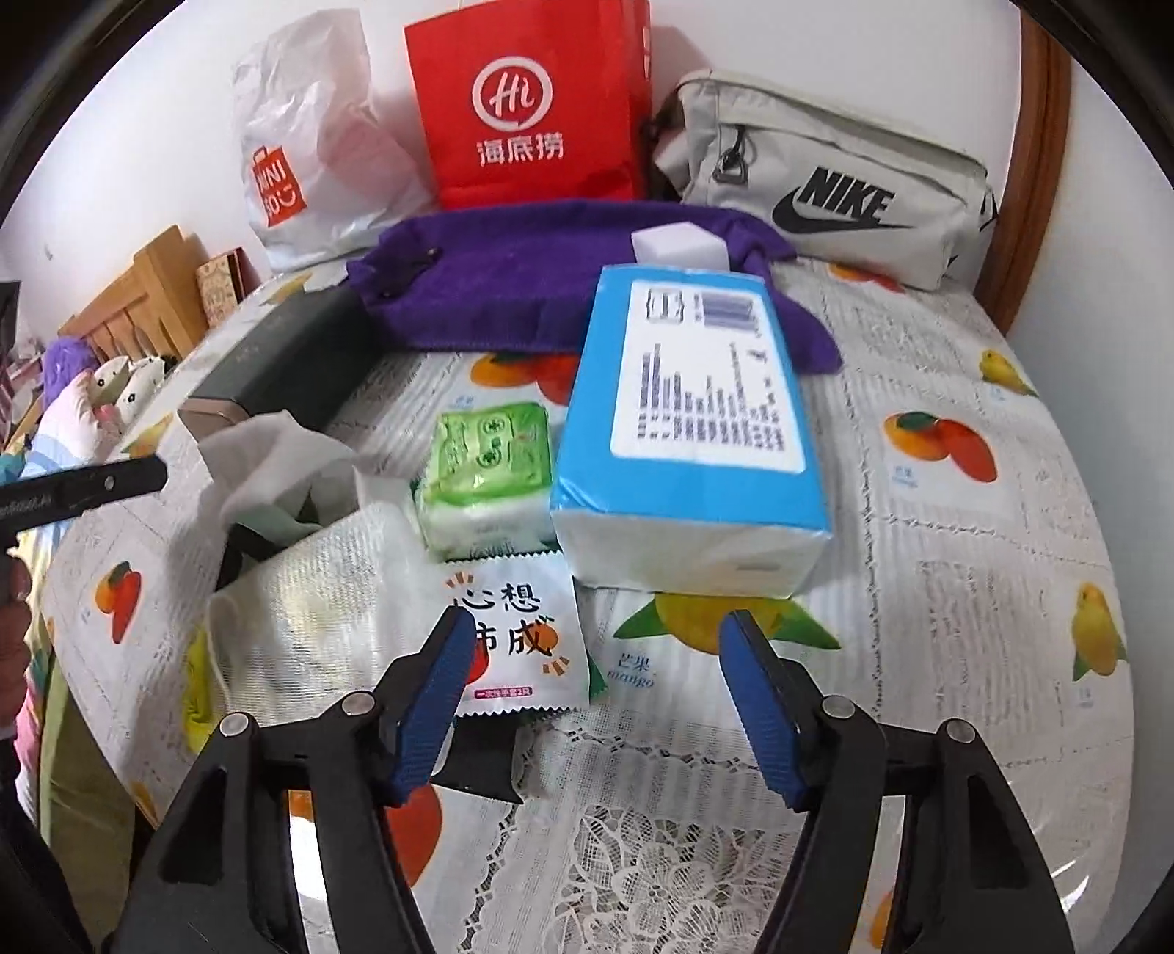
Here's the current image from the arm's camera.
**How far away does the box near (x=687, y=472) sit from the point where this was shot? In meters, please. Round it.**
0.14 meters

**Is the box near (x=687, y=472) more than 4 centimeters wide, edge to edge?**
yes

